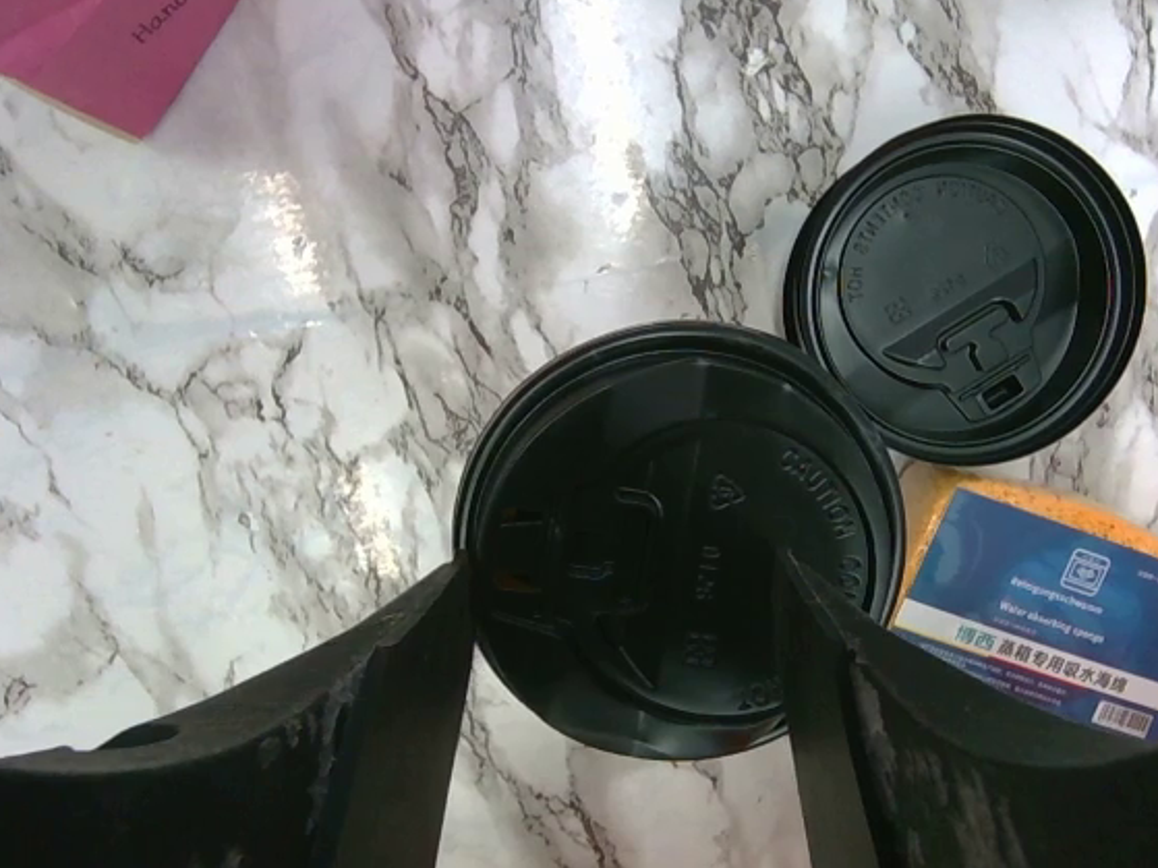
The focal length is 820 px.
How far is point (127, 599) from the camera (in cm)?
27.0
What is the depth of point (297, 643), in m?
0.276
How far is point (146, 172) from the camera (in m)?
0.242
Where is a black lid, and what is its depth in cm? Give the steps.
Pixel: (966, 278)
Opposite edges: (859, 162), (1092, 409)
Size in pixels = √((1092 - 859)² + (409 - 162)²) = 340 px
Actual size ≈ 9.3 cm
Depth = focal length · actual size / size in pixels = 820 · 9.3 / 340 = 22.4 cm
